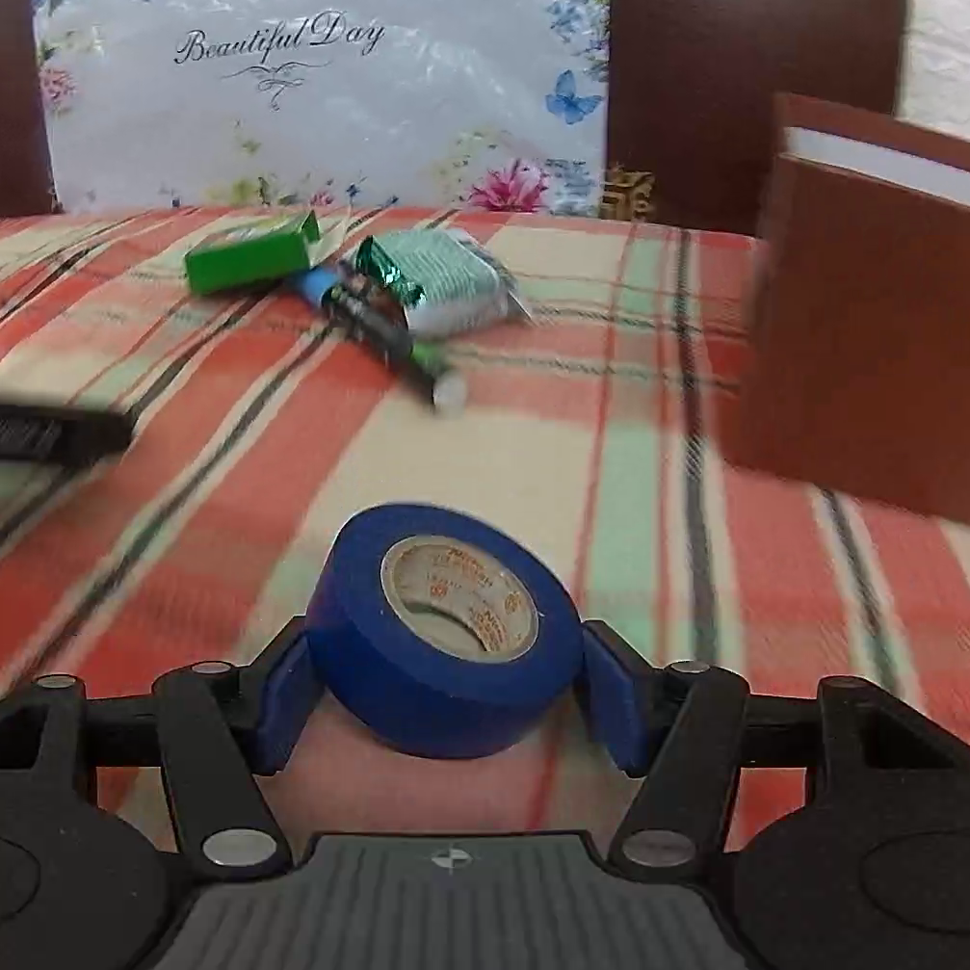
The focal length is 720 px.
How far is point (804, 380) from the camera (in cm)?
19.8
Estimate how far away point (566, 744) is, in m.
0.135
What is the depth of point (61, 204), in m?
0.554
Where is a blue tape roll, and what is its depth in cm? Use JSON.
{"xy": [433, 703], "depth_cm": 10.9}
